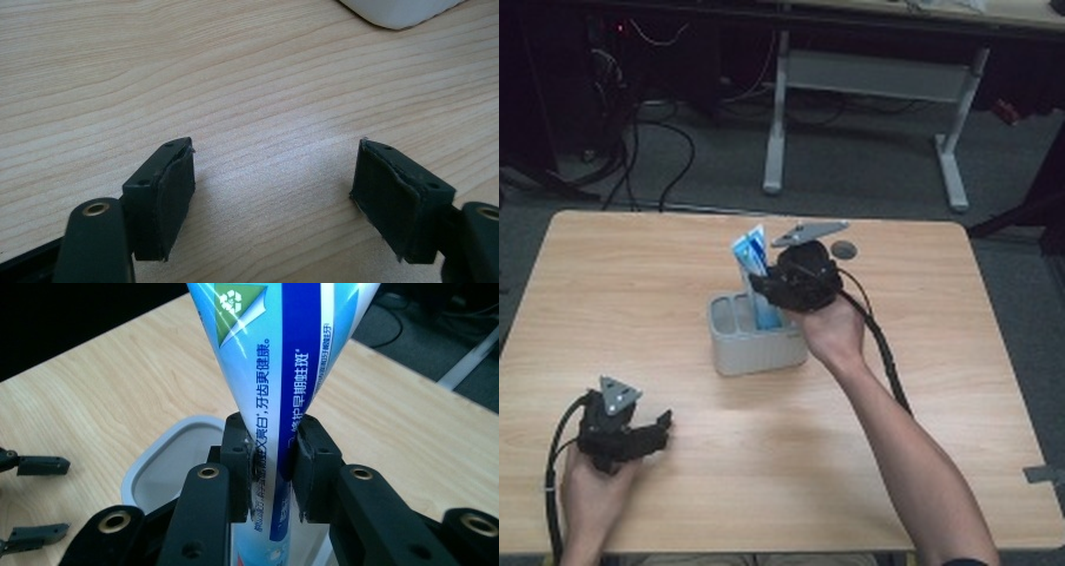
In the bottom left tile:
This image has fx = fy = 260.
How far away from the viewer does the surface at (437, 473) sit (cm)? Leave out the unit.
26.4

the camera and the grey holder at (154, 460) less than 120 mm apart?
no

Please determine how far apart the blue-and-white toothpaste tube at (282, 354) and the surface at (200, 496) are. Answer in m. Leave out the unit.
0.044

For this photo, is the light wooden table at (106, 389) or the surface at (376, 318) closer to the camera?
light wooden table at (106, 389)

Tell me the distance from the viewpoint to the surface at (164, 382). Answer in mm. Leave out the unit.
341

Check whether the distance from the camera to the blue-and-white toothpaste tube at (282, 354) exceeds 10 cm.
no

